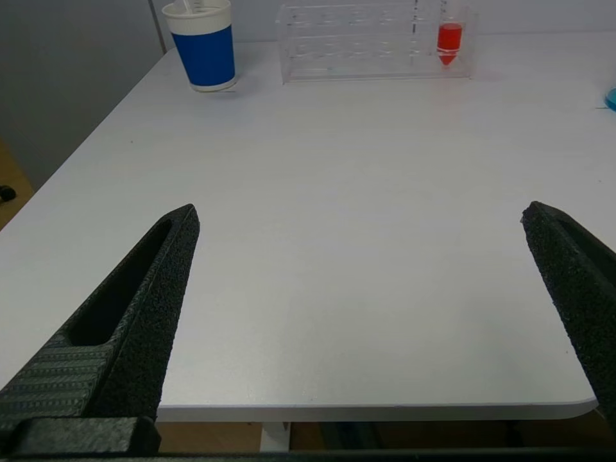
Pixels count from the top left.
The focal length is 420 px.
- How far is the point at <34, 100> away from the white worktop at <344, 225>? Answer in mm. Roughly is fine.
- 858 millimeters.
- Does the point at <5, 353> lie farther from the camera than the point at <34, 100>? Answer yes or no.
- No.
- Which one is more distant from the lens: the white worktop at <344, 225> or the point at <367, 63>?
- The point at <367, 63>.
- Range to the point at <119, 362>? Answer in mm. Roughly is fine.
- 76 millimeters.
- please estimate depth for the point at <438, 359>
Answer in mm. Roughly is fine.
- 228 millimeters.
